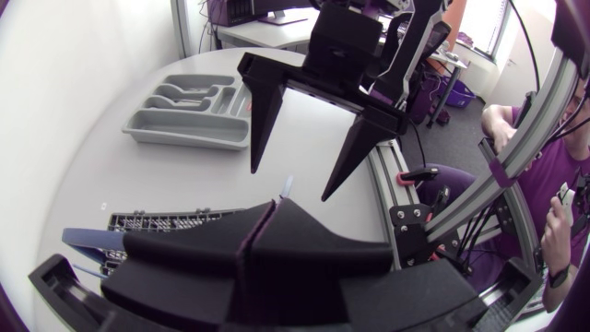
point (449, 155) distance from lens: 1.50 meters
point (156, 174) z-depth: 0.41 meters
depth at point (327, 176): 0.44 meters
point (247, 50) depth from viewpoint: 0.87 meters
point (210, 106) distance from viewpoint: 0.50 meters
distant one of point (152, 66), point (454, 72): Point (454, 72)
